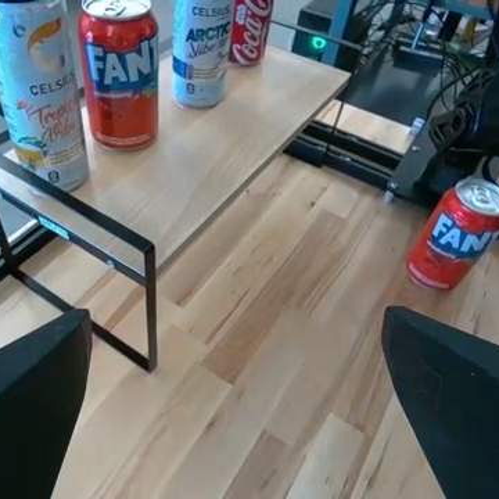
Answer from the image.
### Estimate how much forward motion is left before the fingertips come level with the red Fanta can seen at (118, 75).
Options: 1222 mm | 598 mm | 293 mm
293 mm

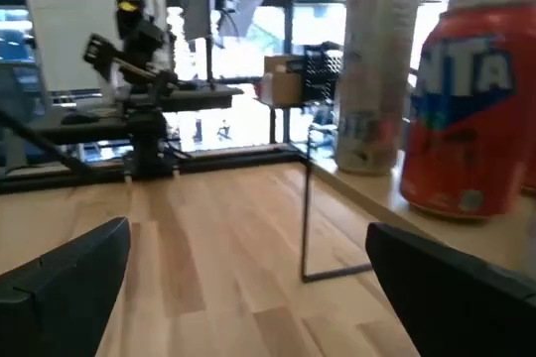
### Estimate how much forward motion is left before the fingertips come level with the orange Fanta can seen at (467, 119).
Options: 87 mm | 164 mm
87 mm

